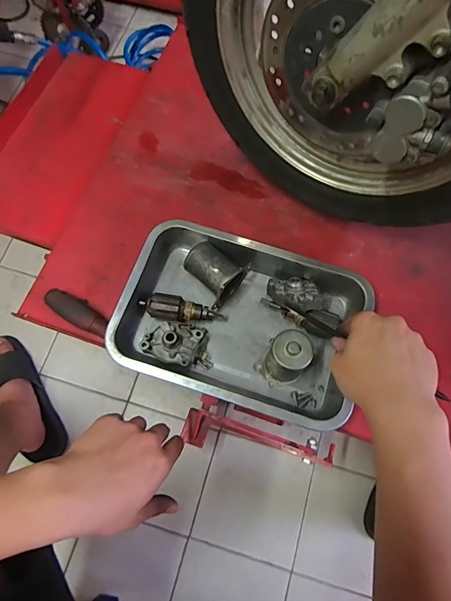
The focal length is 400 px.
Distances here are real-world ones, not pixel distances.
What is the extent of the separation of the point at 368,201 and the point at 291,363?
0.236 meters

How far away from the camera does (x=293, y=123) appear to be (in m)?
0.471

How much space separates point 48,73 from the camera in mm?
694

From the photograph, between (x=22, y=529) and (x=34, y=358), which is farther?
(x=34, y=358)

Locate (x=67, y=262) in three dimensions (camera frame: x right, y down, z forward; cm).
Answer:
(-22.6, -5.4, 56.7)

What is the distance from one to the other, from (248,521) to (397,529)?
0.564 meters

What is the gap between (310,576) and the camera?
72.2cm

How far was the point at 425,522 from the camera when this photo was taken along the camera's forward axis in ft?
0.892

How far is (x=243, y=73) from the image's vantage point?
490 mm

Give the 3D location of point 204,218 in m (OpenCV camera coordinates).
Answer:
(-0.031, -0.124, 0.598)

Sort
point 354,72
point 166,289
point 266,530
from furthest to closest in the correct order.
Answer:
point 266,530 > point 166,289 > point 354,72

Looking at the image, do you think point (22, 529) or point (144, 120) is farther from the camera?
point (144, 120)

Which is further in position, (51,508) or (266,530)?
(266,530)

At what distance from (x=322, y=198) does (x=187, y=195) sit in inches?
8.06

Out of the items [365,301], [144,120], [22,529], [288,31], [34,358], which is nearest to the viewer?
[22,529]

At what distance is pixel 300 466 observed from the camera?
0.791 meters

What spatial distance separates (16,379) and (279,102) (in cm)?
68.6

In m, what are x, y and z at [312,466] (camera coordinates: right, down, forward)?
(0.173, 0.328, 0.785)

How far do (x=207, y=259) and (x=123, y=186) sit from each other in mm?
202

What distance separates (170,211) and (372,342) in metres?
0.372

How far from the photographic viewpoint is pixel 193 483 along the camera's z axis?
0.780 meters

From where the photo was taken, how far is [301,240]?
58.5 cm

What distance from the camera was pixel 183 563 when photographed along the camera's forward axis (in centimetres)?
74.5
